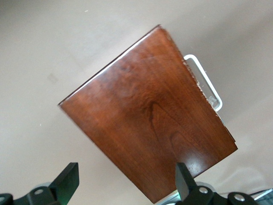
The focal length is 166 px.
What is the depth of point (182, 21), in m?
0.500
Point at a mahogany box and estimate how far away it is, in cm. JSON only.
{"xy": [148, 124], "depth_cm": 36.0}
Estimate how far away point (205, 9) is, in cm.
49.4
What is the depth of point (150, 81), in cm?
33.5
